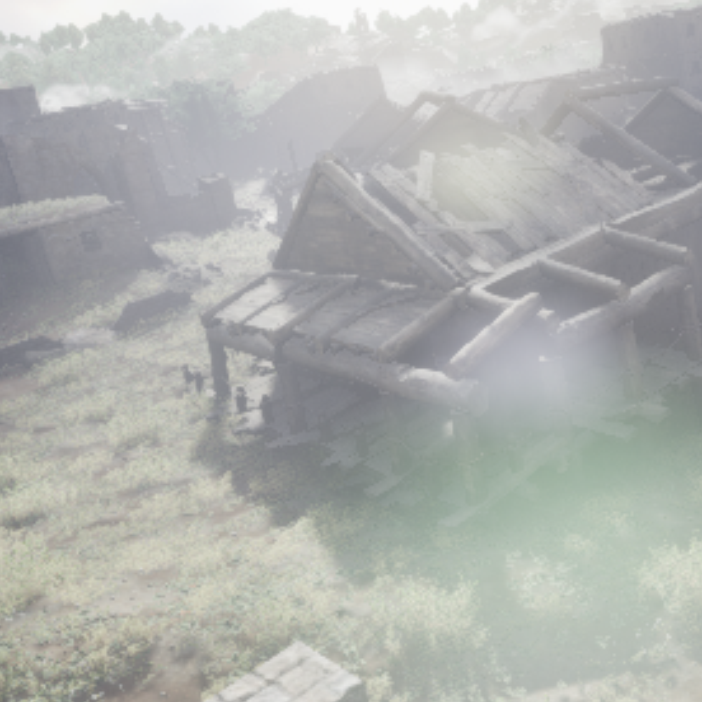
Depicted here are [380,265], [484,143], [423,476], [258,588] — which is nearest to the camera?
[258,588]

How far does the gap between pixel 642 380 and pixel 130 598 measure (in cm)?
1069

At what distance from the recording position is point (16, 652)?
43.9 feet

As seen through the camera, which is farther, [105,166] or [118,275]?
[105,166]

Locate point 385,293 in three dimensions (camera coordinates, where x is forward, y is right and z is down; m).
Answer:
(19.58, 0.93, -1.43)

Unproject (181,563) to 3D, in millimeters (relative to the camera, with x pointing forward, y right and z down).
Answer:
(16068, -2856, 3719)

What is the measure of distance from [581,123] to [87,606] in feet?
159

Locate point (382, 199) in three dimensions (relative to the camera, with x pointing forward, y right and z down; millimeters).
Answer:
(20154, 884, -3822)

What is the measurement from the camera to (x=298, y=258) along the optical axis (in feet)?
78.0

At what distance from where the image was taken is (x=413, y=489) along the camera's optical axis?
17.1 meters

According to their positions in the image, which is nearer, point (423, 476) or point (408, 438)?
point (423, 476)

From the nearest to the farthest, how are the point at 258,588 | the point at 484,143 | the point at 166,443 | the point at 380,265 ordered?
the point at 258,588 → the point at 380,265 → the point at 166,443 → the point at 484,143

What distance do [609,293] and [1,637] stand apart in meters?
12.3

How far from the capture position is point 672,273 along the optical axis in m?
17.6

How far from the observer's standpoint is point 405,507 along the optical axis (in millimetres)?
16615

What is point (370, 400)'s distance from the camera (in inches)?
852

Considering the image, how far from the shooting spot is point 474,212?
2014cm

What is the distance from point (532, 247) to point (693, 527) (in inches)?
313

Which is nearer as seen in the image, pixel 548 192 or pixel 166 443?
pixel 548 192

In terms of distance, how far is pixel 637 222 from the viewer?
65.7ft

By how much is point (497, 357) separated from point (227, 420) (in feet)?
28.0

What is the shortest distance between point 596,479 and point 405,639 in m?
6.11

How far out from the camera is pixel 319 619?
44.2 ft
